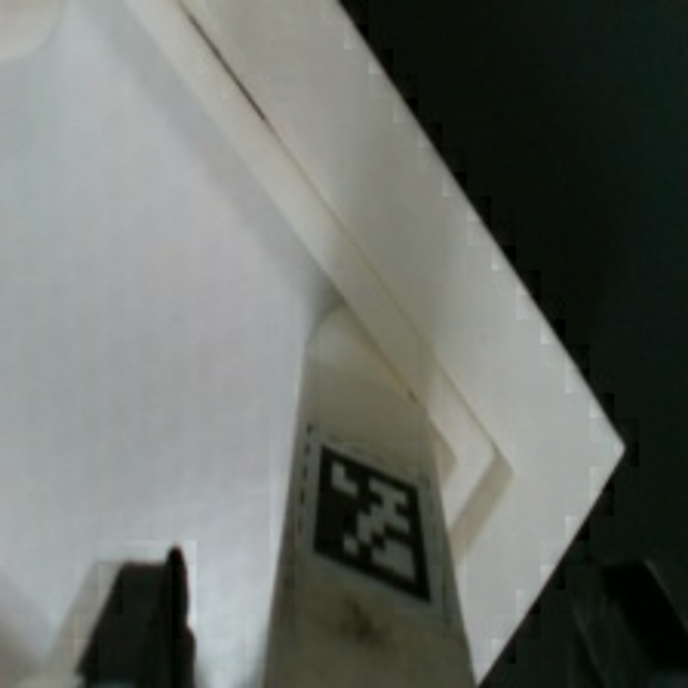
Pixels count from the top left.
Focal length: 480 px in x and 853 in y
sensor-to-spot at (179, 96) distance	0.13 meters
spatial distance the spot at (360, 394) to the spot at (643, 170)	0.09 meters
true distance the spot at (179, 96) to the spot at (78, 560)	0.09 meters
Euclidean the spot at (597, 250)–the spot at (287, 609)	0.11 meters
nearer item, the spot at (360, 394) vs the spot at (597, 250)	The spot at (360, 394)
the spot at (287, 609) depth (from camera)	0.07 meters
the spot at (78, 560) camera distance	0.16 meters
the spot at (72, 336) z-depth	0.14 meters
